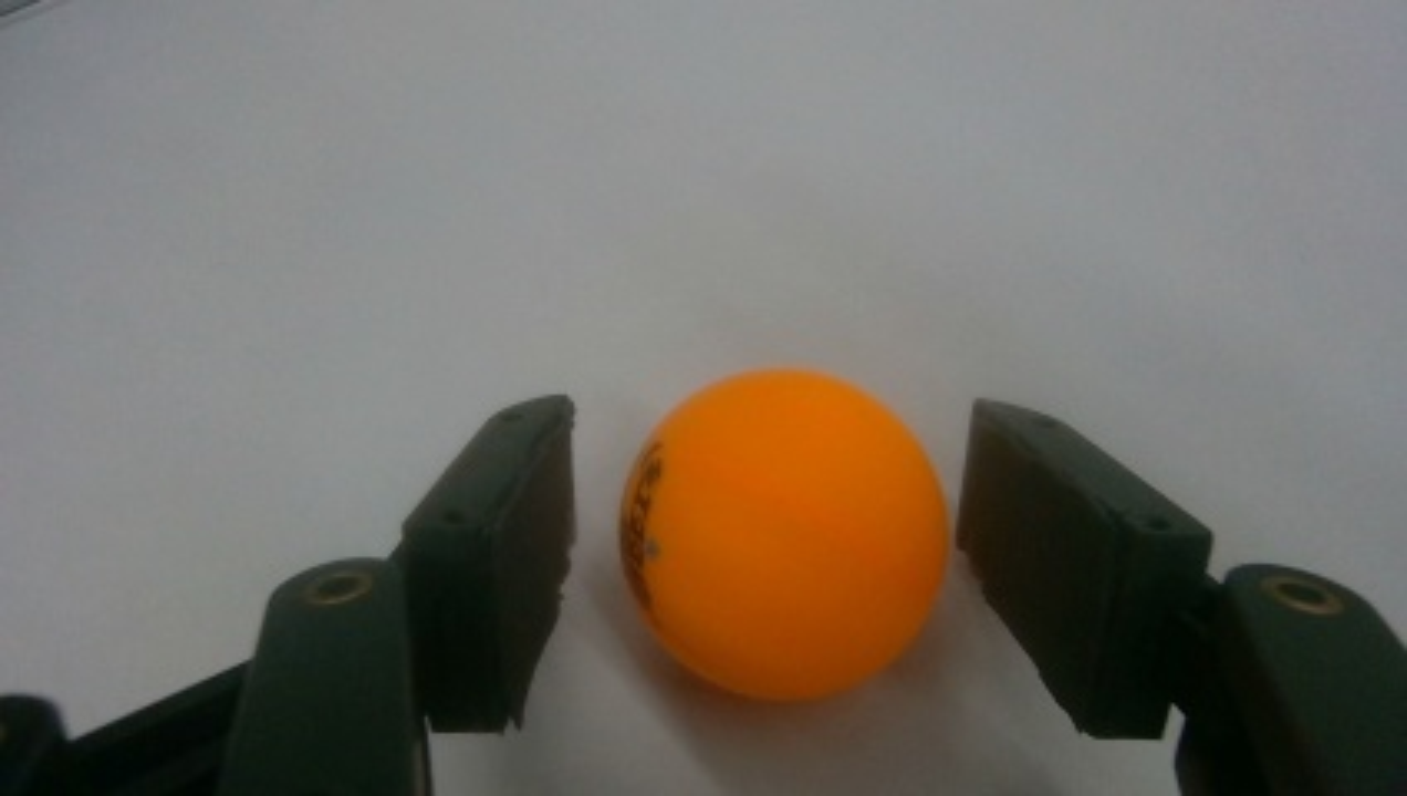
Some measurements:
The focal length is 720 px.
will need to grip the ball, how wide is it Around 3.7 cm.
